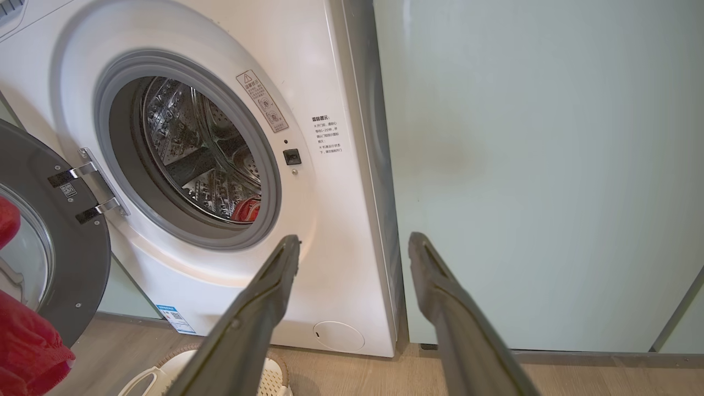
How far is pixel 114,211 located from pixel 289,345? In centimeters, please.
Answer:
46.3 centimeters.
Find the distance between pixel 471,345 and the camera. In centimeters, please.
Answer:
6.2 centimeters.
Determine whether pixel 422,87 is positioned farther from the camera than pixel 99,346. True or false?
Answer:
False.
